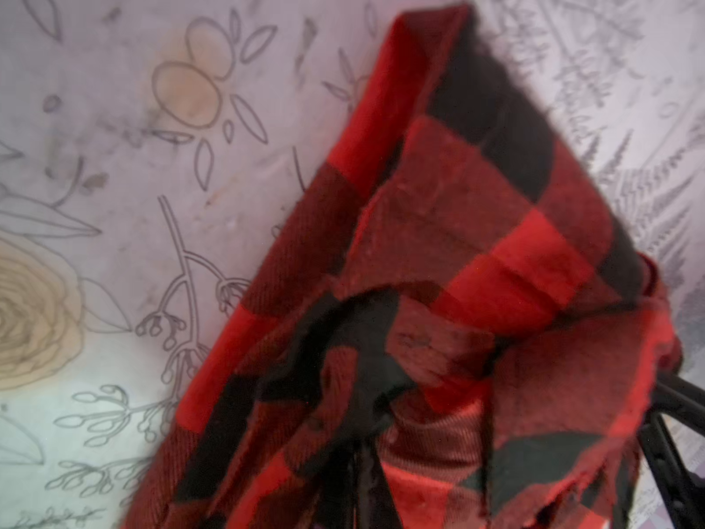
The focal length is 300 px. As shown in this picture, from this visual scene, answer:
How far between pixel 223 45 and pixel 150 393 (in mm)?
87

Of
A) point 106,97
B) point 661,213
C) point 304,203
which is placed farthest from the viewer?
point 661,213

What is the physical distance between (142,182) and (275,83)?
1.43 inches

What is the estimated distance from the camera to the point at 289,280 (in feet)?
0.28

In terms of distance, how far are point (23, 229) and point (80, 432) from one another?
55 mm

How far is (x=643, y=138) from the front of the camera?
121 mm

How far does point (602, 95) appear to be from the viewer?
10.5cm

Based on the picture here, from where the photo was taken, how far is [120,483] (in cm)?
9.3

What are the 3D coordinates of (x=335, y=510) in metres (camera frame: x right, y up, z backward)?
(-0.003, -0.049, -0.062)

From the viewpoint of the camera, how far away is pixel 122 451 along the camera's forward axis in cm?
8.9

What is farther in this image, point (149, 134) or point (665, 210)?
point (665, 210)

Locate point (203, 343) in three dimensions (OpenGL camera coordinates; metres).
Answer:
(-0.043, -0.022, -0.086)

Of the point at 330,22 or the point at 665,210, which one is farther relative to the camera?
the point at 665,210

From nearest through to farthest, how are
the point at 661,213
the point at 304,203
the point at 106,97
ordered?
1. the point at 106,97
2. the point at 304,203
3. the point at 661,213

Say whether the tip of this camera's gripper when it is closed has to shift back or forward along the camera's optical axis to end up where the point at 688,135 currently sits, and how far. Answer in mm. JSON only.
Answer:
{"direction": "forward", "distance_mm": 39}

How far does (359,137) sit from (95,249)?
0.07m

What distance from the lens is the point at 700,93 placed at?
12.4cm

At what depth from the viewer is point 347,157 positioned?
0.08 m

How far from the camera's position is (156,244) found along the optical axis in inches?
2.85

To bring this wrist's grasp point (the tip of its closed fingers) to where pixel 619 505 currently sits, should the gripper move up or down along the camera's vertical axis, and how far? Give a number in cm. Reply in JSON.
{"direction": "down", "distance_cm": 4.4}

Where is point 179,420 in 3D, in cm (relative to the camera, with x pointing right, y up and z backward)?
(-5.3, -4.5, -9.1)

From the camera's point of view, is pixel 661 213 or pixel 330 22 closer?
pixel 330 22

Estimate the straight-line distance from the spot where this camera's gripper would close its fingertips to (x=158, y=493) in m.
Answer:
0.06

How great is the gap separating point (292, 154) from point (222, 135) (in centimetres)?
1.6

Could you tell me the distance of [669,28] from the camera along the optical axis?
10.5cm

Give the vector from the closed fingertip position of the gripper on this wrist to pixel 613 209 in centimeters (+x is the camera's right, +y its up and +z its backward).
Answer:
(11.7, 7.7, -4.0)
